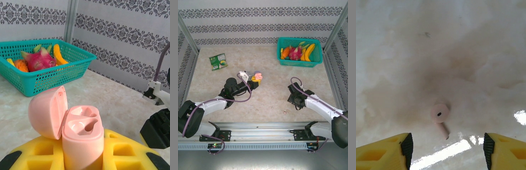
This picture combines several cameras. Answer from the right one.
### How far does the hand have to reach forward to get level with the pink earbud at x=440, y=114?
34 mm

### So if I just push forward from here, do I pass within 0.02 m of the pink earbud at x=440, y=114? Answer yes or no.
yes

